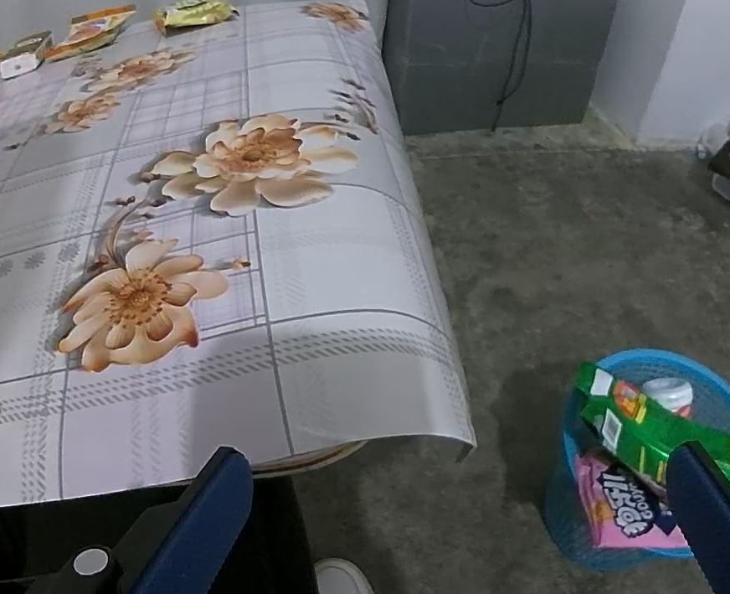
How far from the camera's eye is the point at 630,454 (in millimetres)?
377

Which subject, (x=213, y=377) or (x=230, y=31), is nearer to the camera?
(x=213, y=377)

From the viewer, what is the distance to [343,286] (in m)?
0.228

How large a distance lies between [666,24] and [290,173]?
1205 millimetres

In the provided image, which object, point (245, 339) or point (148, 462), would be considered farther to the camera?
point (245, 339)

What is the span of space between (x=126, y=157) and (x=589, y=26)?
3.815ft

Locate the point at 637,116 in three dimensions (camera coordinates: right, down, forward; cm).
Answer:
(71.8, -50.2, 118.6)

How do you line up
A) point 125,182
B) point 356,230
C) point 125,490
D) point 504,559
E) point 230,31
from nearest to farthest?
point 125,490 → point 356,230 → point 125,182 → point 230,31 → point 504,559

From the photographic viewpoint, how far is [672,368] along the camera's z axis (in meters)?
0.502

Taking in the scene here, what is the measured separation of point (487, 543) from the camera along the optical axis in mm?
573

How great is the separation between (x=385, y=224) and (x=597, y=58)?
1182mm

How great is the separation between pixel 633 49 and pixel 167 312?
135.9cm

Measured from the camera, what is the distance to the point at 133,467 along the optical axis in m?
0.170

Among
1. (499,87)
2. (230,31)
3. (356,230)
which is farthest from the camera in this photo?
(499,87)

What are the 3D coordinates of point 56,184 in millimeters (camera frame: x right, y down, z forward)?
(-213, -75, 298)

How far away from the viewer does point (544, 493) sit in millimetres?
612

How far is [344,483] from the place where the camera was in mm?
634

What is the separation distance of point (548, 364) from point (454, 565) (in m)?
0.350

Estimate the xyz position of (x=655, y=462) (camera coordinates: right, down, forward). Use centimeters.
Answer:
(24.7, 14.6, 37.6)

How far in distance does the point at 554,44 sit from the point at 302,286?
3.733 ft

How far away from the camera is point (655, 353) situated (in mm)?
500

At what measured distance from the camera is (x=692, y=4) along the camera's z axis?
909mm

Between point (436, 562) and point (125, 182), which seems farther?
point (436, 562)
